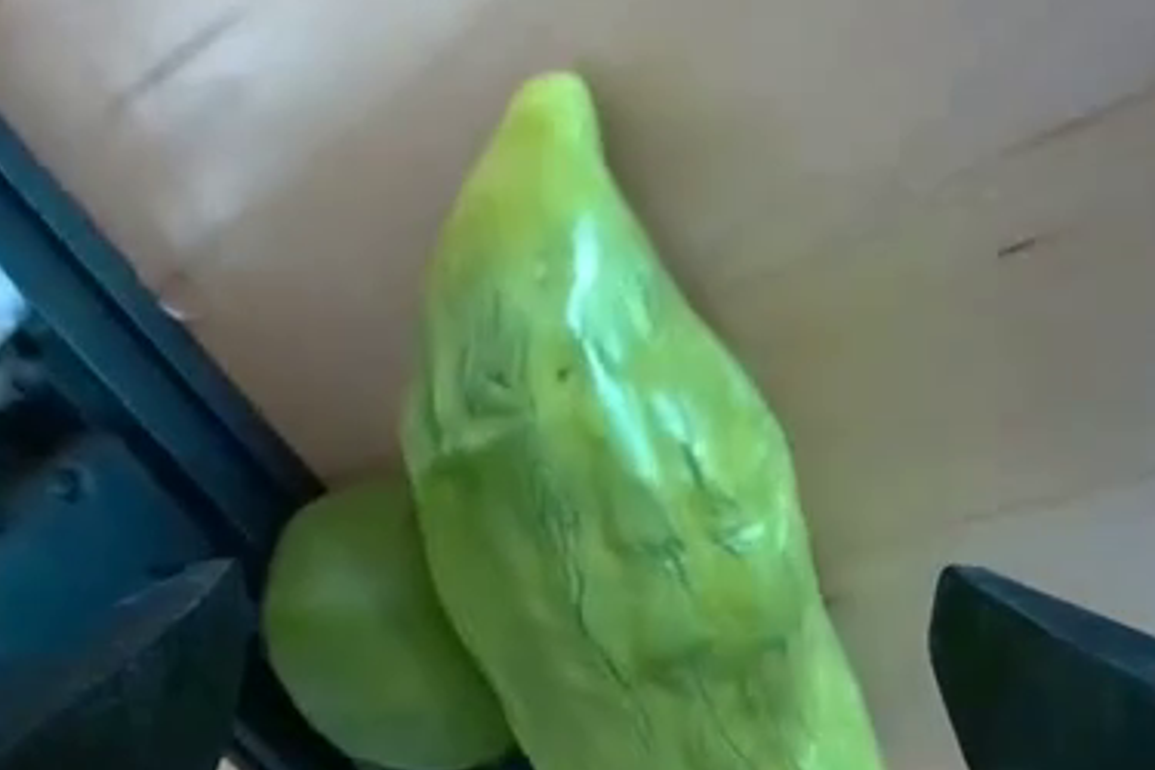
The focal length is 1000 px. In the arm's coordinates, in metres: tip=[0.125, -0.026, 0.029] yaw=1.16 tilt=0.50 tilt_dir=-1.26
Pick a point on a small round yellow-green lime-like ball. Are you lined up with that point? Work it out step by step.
Small round yellow-green lime-like ball: at (368, 639)
Spot straight below the gripper: (566, 587)
Offset right in the image: about -0.032 m
Offset up in the image: about -0.036 m
Image right, in the arm's axes = (cos(yaw), sin(yaw)) = (cos(1.16), sin(1.16)) = (0.399, 0.917)
Image up, in the arm's axes = (-sin(yaw), cos(yaw)) = (-0.917, 0.399)
Move = offset right * image right + offset up * image up = -0.032 * (0.399, 0.917) + (-0.036) * (-0.917, 0.399) = (0.020, -0.044) m
Target = tip + move = (0.125, -0.026) + (0.020, -0.044) = (0.145, -0.070) m
Length of the move = sqrt(0.020^2 + (-0.044)^2) = 0.048 m
Lined up (within 0.02 m)? 0.048 >= 0.02, so no
